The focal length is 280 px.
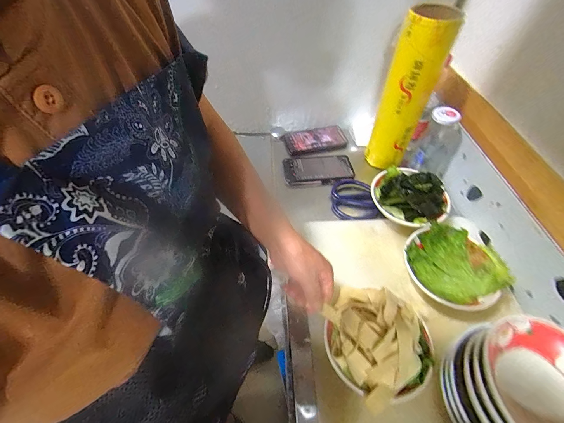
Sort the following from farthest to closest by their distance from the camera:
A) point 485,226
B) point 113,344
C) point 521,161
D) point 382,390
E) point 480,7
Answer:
point 480,7 → point 485,226 → point 521,161 → point 382,390 → point 113,344

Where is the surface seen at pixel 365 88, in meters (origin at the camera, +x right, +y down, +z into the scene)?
(0.199, -0.292, 0.657)

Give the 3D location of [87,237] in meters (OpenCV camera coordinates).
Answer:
(-0.106, 0.014, 0.151)

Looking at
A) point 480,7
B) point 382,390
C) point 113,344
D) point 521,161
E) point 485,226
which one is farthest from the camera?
point 480,7

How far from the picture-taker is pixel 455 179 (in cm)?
59.3

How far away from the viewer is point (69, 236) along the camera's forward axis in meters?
0.144

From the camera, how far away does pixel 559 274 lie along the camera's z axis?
1.294 feet

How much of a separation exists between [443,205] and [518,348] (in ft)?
0.860

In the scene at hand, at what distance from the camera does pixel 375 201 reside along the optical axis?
20.86 inches

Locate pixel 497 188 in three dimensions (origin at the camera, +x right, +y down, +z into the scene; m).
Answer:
(0.388, -0.042, 0.498)

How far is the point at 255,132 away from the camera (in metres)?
0.769

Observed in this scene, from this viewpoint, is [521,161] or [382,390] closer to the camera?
[382,390]

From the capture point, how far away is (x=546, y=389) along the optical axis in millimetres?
300

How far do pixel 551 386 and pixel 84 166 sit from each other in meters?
0.481

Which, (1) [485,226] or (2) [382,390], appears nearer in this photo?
(2) [382,390]

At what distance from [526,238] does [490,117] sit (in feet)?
0.731

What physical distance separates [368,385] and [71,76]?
411 mm

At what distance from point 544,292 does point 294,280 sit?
0.379 metres

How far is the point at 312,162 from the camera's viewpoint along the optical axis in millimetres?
672

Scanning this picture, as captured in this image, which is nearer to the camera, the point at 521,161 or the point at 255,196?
the point at 255,196

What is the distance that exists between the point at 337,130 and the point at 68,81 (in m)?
0.675

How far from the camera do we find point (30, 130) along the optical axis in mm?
134

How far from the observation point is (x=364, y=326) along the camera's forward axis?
339mm
